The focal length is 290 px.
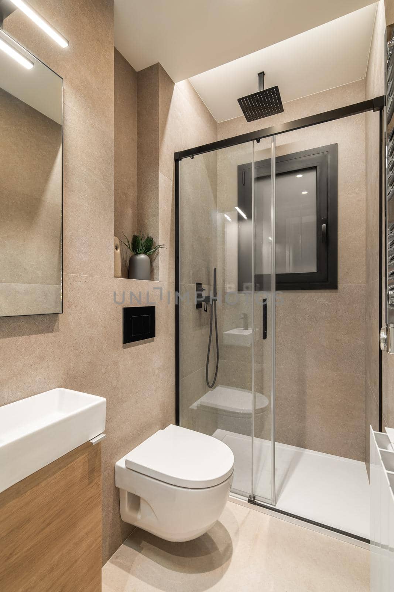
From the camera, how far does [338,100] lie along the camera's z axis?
2.15 m

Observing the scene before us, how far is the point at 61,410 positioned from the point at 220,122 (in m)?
2.62

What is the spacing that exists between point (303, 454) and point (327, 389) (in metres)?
0.52

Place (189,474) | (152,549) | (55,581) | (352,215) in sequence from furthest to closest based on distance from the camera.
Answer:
(352,215) → (152,549) → (189,474) → (55,581)

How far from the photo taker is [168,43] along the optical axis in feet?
5.24

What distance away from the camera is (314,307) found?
7.14 ft

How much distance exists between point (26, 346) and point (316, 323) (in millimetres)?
1905

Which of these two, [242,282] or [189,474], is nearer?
[189,474]

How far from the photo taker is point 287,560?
1.31 meters

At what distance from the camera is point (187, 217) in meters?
1.90

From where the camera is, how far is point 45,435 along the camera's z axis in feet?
2.53

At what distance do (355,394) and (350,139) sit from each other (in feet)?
6.04

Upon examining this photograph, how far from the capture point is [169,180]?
1.84 metres

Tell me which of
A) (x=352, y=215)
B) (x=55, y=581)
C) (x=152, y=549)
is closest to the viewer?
(x=55, y=581)

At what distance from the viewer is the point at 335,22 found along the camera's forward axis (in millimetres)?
1677

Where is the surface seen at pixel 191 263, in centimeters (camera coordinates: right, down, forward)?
(-4, -22, 189)

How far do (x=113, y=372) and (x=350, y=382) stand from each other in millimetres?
1686

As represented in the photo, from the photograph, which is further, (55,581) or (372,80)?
(372,80)

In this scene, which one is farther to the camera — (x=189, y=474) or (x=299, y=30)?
(x=299, y=30)

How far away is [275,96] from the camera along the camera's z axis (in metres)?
1.83

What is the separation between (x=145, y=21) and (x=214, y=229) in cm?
111

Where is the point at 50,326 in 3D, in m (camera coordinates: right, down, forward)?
(-0.55, 0.11, 1.07)

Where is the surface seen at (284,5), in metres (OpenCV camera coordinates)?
(0.43, -1.42, 1.40)
